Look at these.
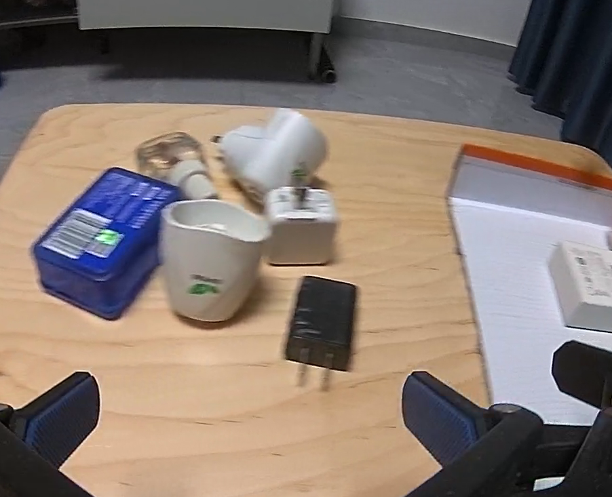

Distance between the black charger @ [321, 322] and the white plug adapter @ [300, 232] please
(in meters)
Best guess: 0.056 m.

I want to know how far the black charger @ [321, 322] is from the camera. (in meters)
Roughly 0.245 m.

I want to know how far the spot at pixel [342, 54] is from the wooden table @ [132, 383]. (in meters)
Around 1.363 m, point to point.

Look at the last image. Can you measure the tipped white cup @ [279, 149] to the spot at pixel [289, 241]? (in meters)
Best guess: 0.060 m.

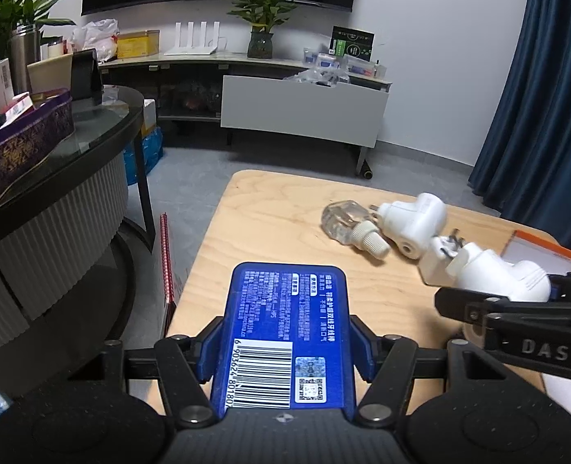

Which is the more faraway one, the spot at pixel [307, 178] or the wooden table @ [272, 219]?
Probably the spot at pixel [307, 178].

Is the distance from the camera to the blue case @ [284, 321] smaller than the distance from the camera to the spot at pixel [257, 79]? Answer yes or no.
Yes

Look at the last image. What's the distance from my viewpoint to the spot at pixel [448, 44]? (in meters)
It's about 1.126 m away.

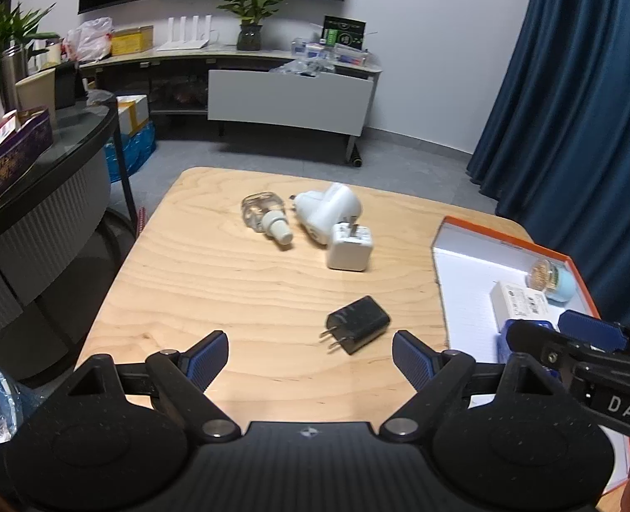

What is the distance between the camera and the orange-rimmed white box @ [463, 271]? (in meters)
Roughly 0.329 m from the viewpoint.

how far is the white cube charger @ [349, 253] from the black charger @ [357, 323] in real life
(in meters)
Roughly 0.077 m in a straight line.

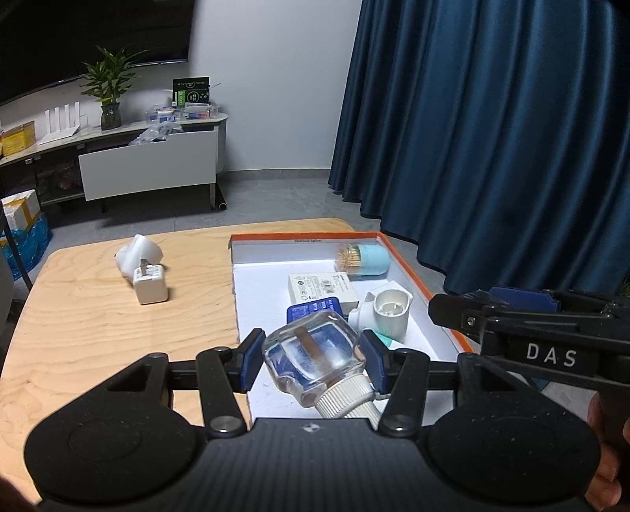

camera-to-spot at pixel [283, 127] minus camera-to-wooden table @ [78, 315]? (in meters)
Around 1.227 m deeper.

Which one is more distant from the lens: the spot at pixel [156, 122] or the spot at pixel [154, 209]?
The more distant is the spot at pixel [154, 209].

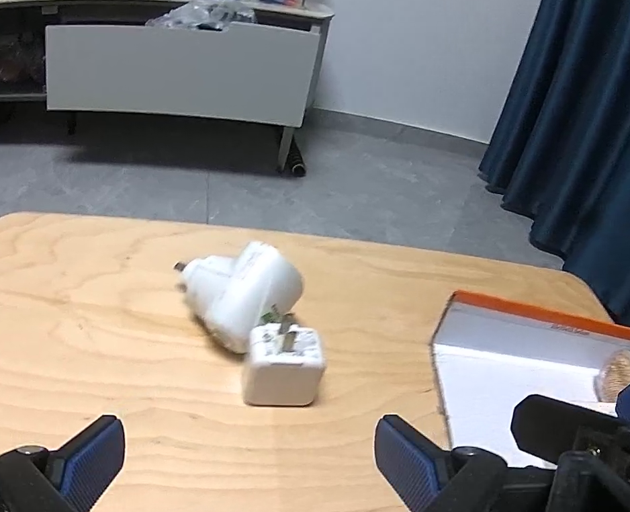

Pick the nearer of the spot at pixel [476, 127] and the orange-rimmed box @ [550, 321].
The nearer one is the orange-rimmed box @ [550, 321].

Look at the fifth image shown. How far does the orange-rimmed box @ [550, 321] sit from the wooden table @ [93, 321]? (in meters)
That's roughly 0.303 m.

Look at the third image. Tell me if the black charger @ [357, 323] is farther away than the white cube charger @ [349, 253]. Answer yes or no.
No

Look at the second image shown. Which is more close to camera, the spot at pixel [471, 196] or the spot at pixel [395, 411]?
It's the spot at pixel [395, 411].

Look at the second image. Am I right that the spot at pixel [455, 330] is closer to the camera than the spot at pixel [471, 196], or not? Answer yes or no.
Yes

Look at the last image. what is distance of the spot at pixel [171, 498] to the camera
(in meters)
That's 0.207 m.

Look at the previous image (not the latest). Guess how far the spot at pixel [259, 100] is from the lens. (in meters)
That's 1.349 m.

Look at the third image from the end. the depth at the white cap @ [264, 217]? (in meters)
Maybe 0.310 m.

